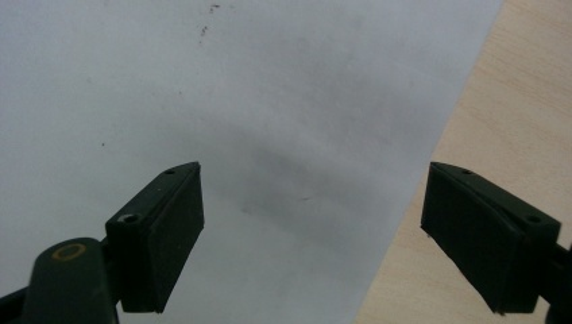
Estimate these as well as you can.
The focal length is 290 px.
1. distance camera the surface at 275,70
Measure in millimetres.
132
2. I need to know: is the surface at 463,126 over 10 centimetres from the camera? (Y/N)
Y.
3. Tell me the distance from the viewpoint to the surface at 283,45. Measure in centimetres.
13.1
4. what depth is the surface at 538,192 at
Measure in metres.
0.159
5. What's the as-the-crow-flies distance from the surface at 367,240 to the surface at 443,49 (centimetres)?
9.3
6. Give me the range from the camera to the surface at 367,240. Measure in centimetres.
13.7
